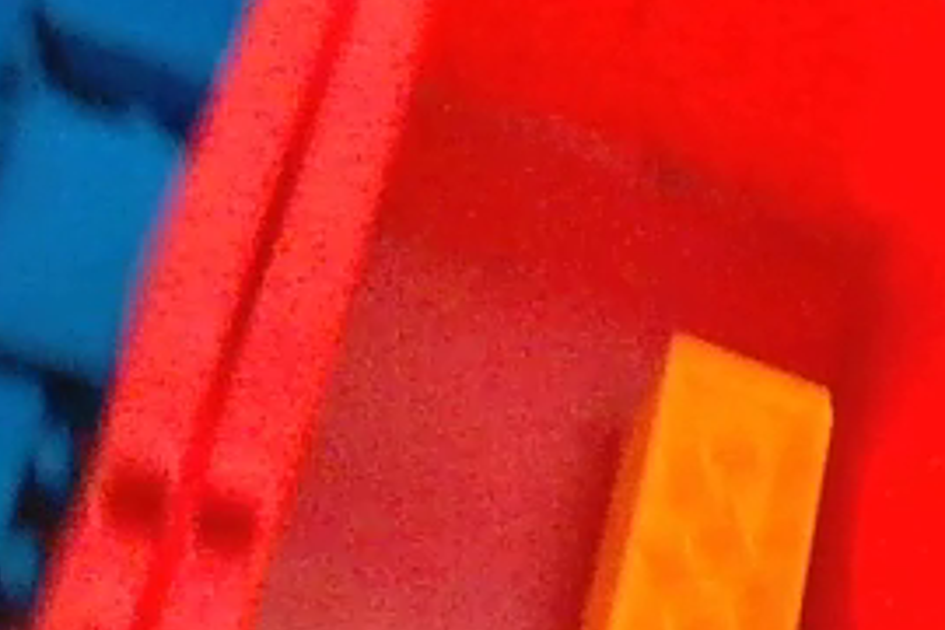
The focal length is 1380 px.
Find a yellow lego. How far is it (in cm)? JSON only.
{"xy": [708, 526], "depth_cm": 23.3}
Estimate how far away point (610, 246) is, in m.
0.267
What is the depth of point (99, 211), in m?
0.201
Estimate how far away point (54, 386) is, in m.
0.196
